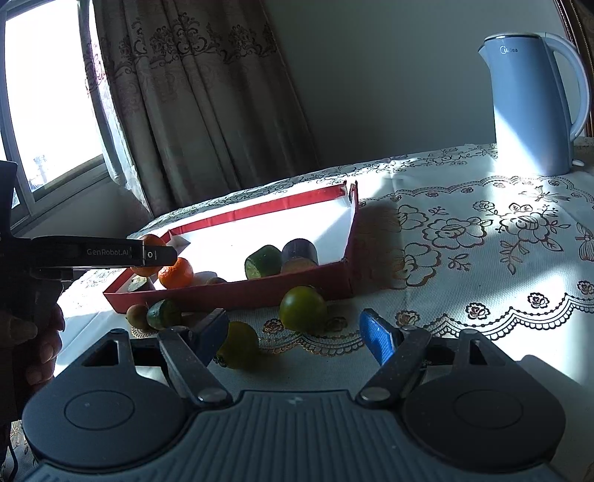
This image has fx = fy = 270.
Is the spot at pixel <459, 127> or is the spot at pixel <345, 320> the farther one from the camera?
the spot at pixel <459, 127>

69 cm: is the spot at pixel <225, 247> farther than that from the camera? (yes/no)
no

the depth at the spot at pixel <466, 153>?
45.7 cm

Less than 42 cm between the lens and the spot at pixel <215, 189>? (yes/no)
no

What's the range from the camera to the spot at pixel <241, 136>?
101.5 cm

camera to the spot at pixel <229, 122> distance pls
97.5 cm

